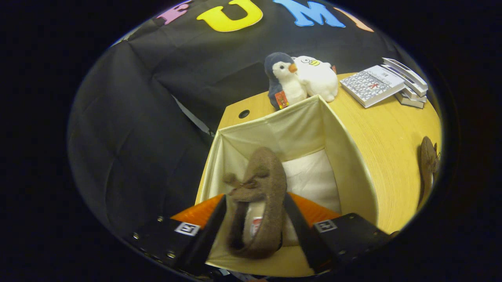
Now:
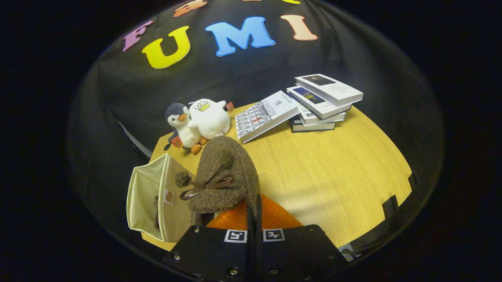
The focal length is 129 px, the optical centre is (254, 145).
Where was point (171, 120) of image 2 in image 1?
[278, 67]
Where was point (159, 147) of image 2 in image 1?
[229, 116]
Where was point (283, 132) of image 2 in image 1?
[394, 102]
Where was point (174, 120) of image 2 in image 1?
[283, 68]
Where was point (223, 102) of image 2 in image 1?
[329, 64]
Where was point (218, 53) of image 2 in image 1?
[297, 23]
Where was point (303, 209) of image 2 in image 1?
out of view
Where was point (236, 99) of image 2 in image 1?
hidden
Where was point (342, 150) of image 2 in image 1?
out of view
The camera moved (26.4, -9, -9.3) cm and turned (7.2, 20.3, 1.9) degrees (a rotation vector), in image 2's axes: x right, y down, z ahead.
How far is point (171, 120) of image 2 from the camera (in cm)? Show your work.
In image 1: (278, 67)
Lens distortion: too large to triangulate
Depth ≈ 40.5 cm
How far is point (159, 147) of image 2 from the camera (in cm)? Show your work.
In image 1: (229, 116)
Lens distortion: too large to triangulate
Depth ≈ 62.8 cm
